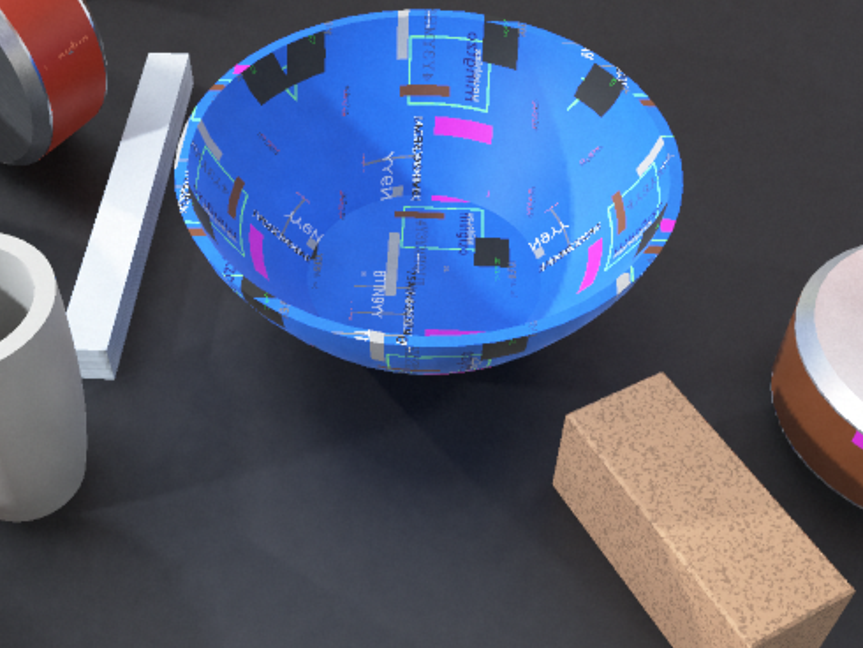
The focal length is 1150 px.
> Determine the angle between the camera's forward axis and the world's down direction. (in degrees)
41°
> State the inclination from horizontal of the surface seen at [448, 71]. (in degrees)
60°
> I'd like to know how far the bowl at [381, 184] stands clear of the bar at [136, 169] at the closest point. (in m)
0.036 metres
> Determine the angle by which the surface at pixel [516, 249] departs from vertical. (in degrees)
90°
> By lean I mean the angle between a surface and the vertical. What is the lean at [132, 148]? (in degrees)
90°
